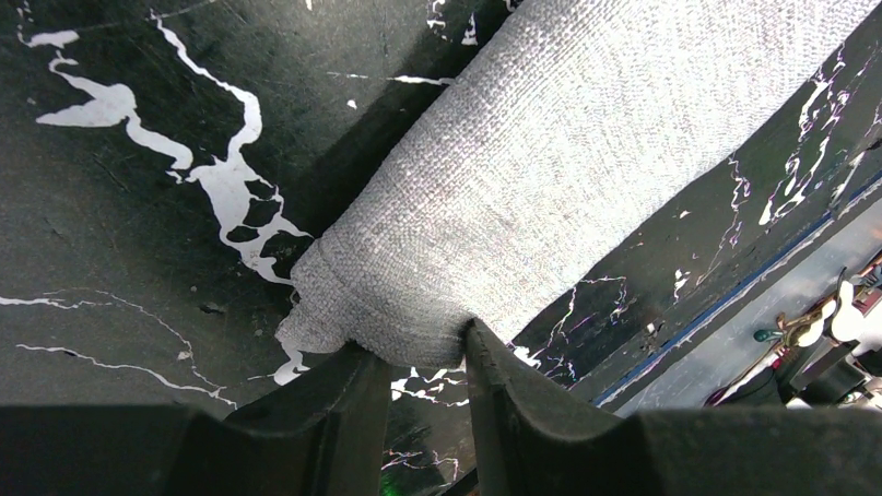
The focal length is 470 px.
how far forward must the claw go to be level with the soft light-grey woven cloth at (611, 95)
Around 0.3 inches to go.

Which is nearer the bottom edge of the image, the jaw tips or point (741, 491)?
Point (741, 491) is closer to the bottom edge than the jaw tips.

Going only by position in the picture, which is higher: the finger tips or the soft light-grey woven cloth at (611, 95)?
In the picture, the soft light-grey woven cloth at (611, 95) appears higher than the finger tips.

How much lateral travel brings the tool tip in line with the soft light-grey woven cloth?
1.5 inches to the right, roughly.

